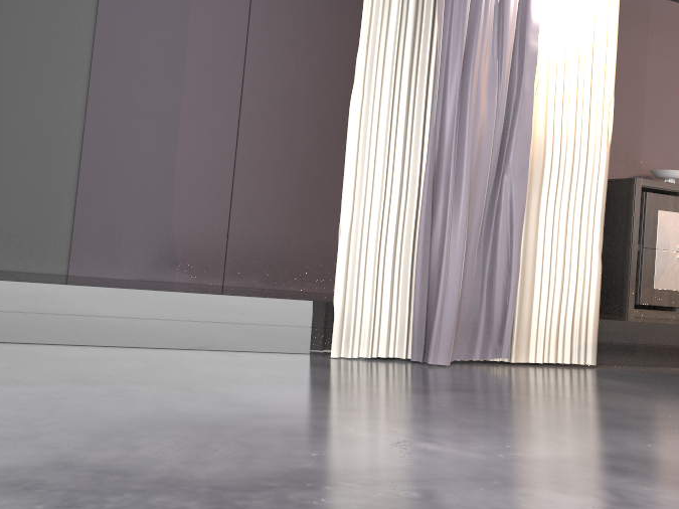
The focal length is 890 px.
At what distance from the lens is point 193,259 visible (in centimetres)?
580

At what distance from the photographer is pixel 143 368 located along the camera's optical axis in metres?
3.92

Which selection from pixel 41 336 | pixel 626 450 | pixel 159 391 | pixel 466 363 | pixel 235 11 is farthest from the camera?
pixel 235 11

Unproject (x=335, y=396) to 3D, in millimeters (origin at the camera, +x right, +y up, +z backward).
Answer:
(-17, -567, -3622)

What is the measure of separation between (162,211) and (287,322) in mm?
1266

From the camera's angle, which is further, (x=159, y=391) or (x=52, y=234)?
(x=52, y=234)

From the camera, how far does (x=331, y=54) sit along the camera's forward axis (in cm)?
617

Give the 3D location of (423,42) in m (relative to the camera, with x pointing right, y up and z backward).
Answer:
(0.50, 1.24, -5.17)

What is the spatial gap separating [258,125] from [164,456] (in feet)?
12.6

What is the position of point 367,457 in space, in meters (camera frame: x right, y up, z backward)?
(0.08, -0.57, -2.58)

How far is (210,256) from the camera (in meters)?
5.85

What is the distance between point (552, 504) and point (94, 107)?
13.5 ft

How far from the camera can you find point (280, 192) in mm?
6042

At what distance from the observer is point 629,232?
694 cm

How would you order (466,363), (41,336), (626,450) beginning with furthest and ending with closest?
(466,363) > (41,336) > (626,450)

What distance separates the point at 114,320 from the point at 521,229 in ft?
7.86

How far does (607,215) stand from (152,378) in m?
4.63

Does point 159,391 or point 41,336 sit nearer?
point 159,391

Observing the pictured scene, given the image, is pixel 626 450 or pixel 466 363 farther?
pixel 466 363

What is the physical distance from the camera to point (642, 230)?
695cm

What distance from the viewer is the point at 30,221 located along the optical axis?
537 cm

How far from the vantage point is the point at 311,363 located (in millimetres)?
4644

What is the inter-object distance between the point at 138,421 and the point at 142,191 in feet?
10.1
